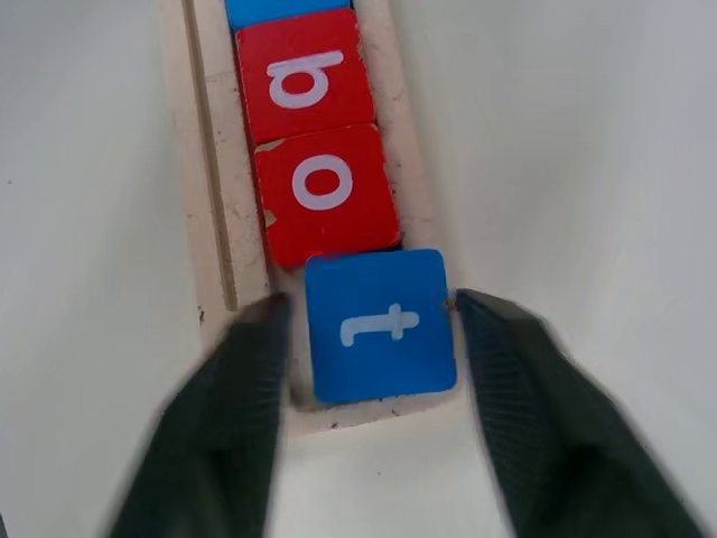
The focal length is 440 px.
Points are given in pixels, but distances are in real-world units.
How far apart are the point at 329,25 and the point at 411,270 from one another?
0.204ft

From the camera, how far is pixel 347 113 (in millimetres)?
102

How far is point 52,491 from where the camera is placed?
0.11 m

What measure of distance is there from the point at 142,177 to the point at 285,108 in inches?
2.02

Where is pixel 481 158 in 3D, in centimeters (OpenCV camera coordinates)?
(3.5, -3.0, 12.2)

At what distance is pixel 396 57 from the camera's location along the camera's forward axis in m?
0.11

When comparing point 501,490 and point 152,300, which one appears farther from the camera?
point 152,300

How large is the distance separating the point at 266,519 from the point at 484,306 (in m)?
0.06

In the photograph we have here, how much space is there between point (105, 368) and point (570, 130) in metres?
0.14

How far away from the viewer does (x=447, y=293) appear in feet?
0.35

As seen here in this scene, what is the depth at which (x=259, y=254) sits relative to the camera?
0.10 meters

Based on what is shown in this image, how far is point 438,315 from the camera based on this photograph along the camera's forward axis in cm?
10.0

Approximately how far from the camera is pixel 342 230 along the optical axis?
0.10m

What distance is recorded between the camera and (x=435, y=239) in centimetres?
10.4

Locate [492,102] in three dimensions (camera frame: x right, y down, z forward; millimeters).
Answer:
(39, -47, 124)

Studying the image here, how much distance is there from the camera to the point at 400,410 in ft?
0.33

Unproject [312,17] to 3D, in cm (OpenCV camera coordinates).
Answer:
(-1.0, -6.1, 10.6)

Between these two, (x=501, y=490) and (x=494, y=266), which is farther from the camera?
(x=494, y=266)

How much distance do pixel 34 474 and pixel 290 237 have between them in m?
0.09

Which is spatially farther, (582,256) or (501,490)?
(582,256)

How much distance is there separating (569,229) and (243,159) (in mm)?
87
